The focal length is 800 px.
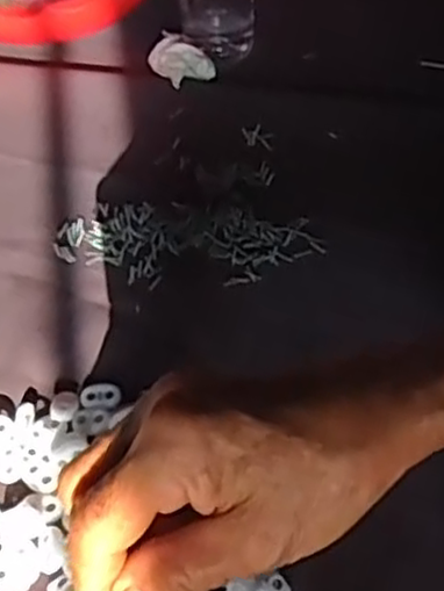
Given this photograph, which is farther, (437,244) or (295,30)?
(295,30)

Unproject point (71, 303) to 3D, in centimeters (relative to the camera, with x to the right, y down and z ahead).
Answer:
(-9.2, 0.5, 48.9)

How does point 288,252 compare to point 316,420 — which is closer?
point 316,420

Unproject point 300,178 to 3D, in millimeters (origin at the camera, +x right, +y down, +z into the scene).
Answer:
(52, -78, 527)

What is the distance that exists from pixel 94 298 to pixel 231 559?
26.8 centimetres

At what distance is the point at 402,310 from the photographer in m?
0.47

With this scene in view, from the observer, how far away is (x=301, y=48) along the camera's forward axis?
2.078ft

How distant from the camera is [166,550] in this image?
25.3 cm

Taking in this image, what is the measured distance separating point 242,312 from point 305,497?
24.0cm

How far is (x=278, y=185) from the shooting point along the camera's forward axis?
0.53 metres

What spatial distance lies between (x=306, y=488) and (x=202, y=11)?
490mm

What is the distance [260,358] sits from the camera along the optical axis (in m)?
0.46

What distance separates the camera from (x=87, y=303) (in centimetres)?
48.8

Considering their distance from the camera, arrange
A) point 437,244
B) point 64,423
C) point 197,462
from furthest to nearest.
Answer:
1. point 437,244
2. point 64,423
3. point 197,462

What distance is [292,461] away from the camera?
24.1cm

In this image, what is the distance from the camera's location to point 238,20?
64.1 cm

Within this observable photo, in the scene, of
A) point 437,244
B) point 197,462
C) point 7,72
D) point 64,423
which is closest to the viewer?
point 197,462

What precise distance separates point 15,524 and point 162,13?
20.07 inches

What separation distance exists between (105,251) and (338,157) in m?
0.17

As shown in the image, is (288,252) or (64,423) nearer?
(64,423)

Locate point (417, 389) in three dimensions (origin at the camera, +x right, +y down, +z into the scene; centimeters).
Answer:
(6.4, 3.1, 26.4)

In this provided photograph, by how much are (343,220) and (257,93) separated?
149mm

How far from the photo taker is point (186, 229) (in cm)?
51.4
